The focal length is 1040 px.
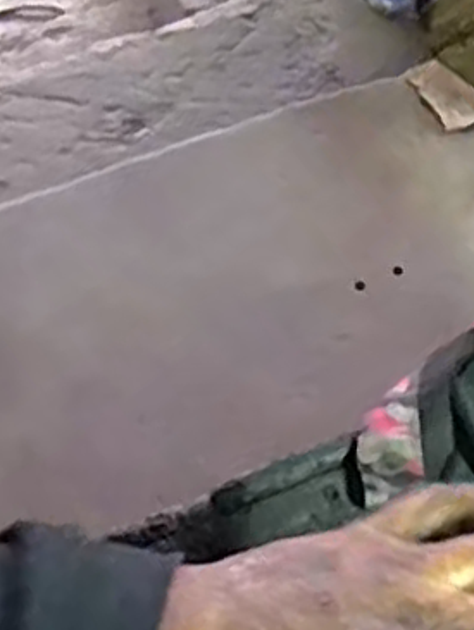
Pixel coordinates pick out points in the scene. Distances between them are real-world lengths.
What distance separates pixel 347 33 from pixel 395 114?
50.5 centimetres

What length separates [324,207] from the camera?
5.497 ft

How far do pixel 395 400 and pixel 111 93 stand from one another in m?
1.650

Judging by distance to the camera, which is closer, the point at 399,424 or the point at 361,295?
the point at 399,424

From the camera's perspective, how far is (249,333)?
167.8cm

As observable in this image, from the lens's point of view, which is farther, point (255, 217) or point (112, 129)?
point (112, 129)

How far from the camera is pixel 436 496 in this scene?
0.355 meters

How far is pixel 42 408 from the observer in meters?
1.663

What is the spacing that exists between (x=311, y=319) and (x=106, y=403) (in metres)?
0.349

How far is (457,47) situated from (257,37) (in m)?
2.112

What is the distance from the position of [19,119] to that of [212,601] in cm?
189.7

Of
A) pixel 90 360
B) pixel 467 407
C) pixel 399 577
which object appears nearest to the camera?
pixel 399 577

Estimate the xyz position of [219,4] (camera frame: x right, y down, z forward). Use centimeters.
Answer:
(-3.9, -70.0, 231.1)

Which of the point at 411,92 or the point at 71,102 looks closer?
the point at 411,92

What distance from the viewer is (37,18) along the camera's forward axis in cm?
282.5

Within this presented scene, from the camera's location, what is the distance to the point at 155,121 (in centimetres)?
214.4

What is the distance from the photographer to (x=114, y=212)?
1669mm

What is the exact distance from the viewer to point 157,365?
5.510 ft

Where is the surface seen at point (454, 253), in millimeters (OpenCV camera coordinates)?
(356, -100, 1677)

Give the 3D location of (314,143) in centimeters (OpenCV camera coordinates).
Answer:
(12.7, -28.1, 168.5)

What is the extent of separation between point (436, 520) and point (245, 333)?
132.9 centimetres

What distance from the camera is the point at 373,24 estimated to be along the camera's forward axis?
86.54 inches

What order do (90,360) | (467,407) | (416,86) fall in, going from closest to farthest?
(467,407), (90,360), (416,86)
